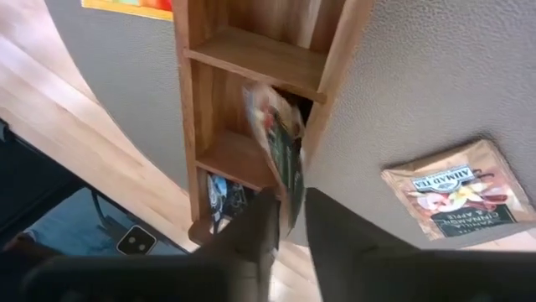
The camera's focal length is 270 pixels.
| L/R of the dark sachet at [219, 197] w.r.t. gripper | left |
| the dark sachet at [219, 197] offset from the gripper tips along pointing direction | 8.0 cm |
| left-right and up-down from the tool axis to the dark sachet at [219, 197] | 4.4 cm to the left, 4.6 cm down |
